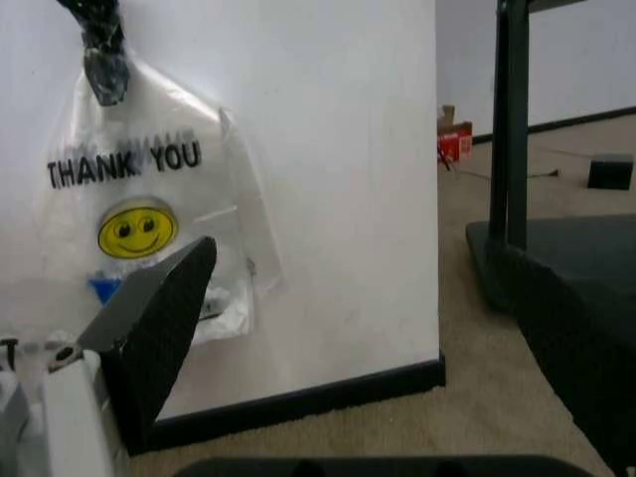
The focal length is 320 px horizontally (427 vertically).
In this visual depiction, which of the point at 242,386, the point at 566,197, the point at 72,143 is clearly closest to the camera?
the point at 72,143

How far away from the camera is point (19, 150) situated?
51.0 cm

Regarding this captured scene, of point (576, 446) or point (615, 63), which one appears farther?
point (615, 63)

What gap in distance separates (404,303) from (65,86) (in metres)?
0.643

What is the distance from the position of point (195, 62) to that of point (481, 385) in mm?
721

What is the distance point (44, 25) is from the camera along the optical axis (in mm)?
475

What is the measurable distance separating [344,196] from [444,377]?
0.372 metres

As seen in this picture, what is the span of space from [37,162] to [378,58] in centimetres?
56.9

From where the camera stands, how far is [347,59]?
20.65 inches

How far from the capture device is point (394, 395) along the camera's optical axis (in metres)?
0.676

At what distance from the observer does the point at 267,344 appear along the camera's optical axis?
62.8cm

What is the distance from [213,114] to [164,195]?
127 mm

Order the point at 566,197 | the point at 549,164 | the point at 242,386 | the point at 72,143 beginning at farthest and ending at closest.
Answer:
the point at 549,164 > the point at 566,197 > the point at 242,386 > the point at 72,143

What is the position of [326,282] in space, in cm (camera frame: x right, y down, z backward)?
(2.3, 5.9, -60.9)

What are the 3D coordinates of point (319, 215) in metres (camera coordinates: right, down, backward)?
(0.010, -0.035, -0.580)

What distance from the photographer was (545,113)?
2.915m

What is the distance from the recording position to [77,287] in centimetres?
52.4

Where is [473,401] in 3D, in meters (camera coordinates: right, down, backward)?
(0.324, 0.245, -0.647)

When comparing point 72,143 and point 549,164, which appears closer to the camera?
point 72,143

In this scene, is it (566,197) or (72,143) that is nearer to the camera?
(72,143)

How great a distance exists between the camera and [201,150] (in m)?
0.505

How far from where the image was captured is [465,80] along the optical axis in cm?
283.7
